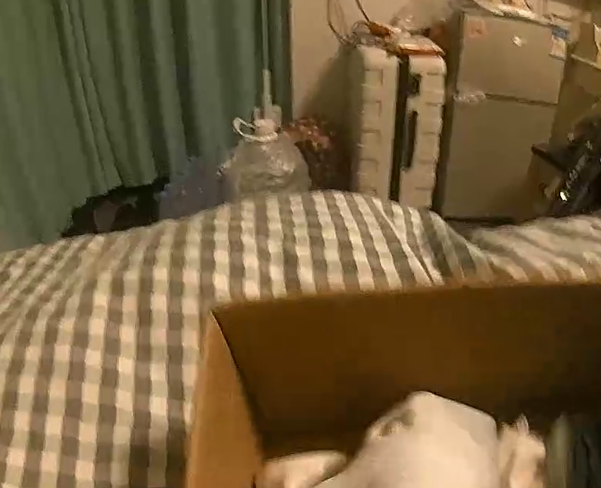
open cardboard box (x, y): (328, 336)
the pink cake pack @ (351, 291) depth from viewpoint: no pink cake pack in this image
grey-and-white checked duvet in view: yes
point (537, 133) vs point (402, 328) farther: point (537, 133)
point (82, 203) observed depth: 1916 millimetres
